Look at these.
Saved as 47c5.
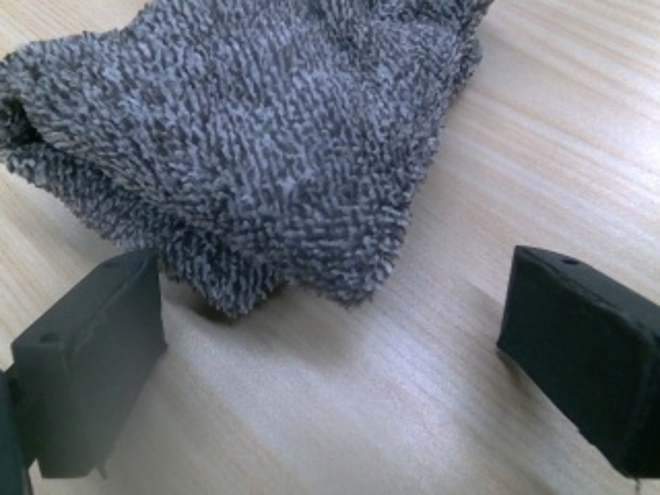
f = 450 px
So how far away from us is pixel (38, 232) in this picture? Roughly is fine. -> About 11 cm from the camera.
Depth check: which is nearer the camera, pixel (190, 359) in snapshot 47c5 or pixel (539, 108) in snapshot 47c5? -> Pixel (190, 359) in snapshot 47c5 is in front.
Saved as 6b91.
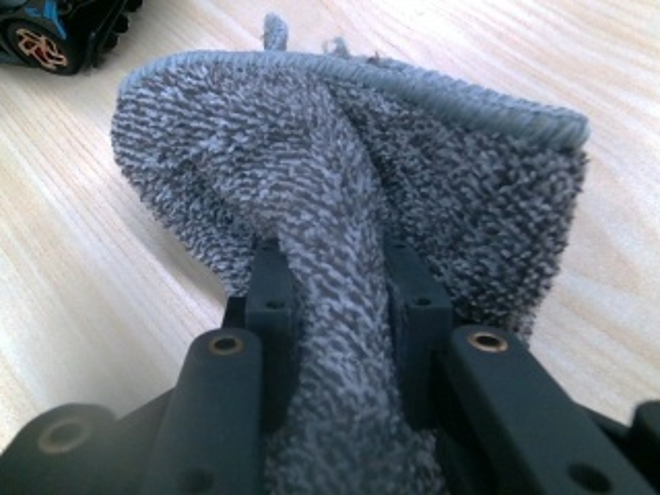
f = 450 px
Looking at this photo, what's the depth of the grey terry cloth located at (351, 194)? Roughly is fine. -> Roughly 9 cm.
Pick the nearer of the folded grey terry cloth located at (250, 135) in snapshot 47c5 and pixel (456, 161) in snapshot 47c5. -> The nearer one is the folded grey terry cloth located at (250, 135) in snapshot 47c5.
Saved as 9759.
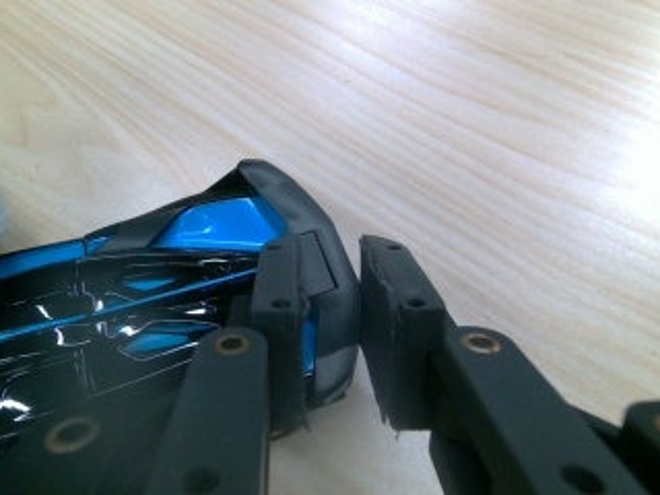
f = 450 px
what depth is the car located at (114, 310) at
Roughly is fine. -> Depth: 8 cm.
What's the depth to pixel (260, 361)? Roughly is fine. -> Close to 6 cm.
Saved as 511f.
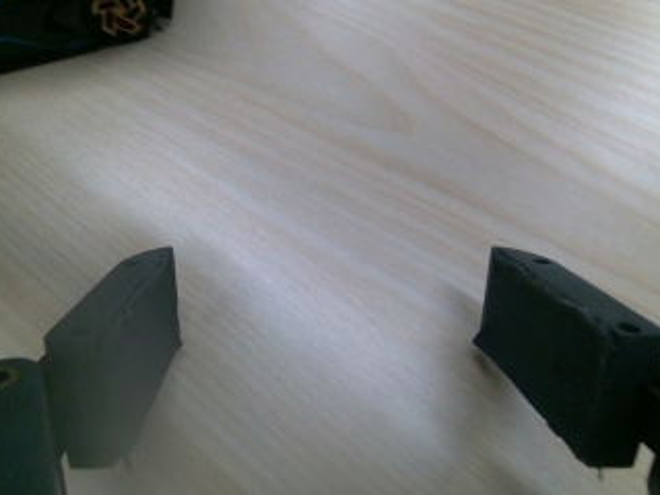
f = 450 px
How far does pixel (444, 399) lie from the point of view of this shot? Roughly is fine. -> The camera is 10 cm from pixel (444, 399).
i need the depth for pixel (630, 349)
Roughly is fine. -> It's about 6 cm away.
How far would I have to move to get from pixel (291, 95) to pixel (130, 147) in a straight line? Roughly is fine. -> Somewhere around 5 cm.
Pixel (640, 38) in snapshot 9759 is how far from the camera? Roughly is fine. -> Its depth is about 22 cm.
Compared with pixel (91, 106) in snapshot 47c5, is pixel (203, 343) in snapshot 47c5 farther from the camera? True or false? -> true
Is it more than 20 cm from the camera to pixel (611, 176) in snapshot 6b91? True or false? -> false
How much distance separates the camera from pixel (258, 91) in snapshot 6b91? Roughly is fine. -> Looks like 9 cm.
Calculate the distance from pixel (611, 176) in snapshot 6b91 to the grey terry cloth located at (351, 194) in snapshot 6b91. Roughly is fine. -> 9 cm or so.
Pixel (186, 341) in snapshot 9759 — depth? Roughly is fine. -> The camera is 8 cm from pixel (186, 341) in snapshot 9759.
